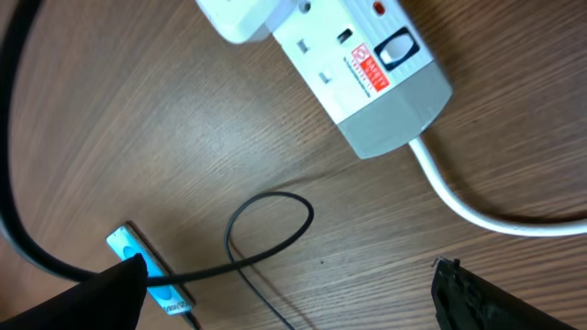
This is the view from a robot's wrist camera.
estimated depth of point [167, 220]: 13.4 in
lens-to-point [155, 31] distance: 9.6 in
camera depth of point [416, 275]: 9.4 in
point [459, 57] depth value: 6.7 in
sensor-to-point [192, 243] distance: 13.4 in
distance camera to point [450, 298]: 3.3 in
